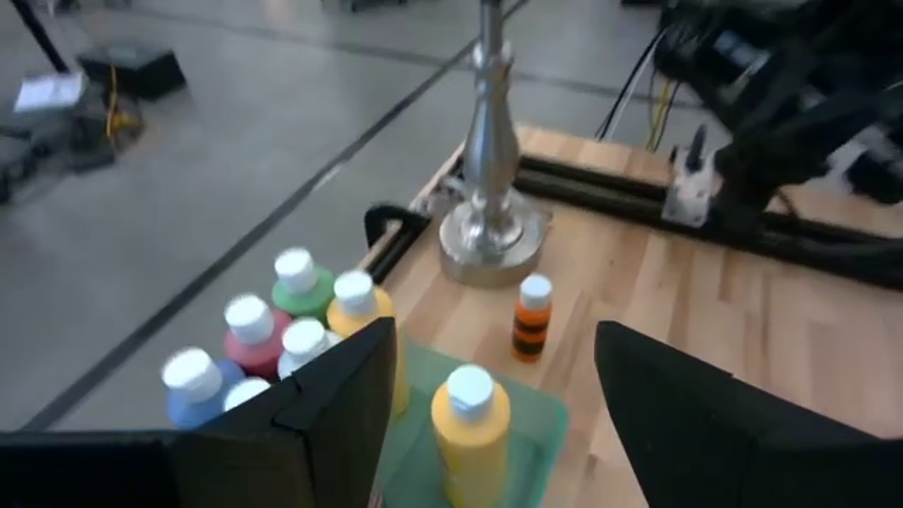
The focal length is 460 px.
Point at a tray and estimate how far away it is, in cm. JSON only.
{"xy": [409, 460], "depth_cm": 39.3}
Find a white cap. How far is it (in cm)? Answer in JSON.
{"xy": [249, 316], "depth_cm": 30.5}
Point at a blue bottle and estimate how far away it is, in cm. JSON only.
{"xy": [199, 378], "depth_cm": 27.4}
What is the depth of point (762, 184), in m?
0.511
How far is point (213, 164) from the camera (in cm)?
226.0
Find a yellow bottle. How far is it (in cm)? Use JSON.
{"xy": [471, 404], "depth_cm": 25.8}
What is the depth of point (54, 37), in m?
3.158
